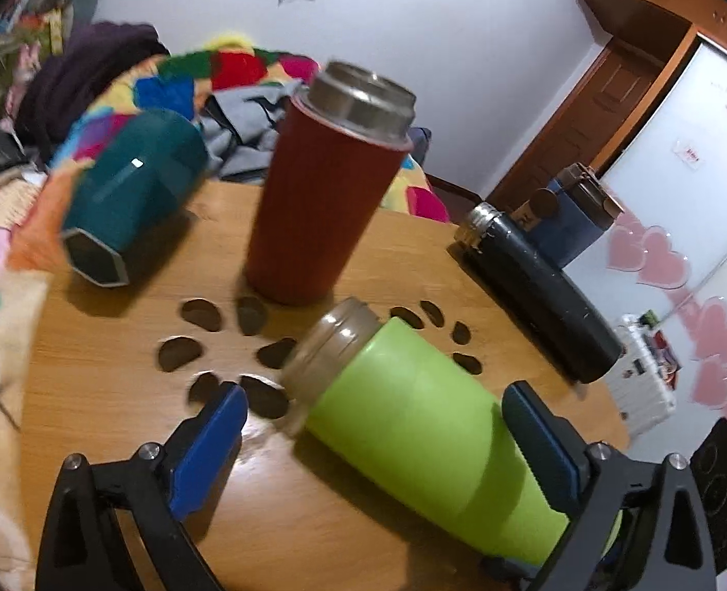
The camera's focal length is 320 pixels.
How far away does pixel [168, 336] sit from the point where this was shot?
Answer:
13.6cm
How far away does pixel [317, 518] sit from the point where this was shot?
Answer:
11.1cm
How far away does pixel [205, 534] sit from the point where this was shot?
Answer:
8.7cm
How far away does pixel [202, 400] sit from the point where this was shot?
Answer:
12.5cm
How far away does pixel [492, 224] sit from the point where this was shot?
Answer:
27.3cm
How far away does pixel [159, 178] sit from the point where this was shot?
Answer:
12.8cm
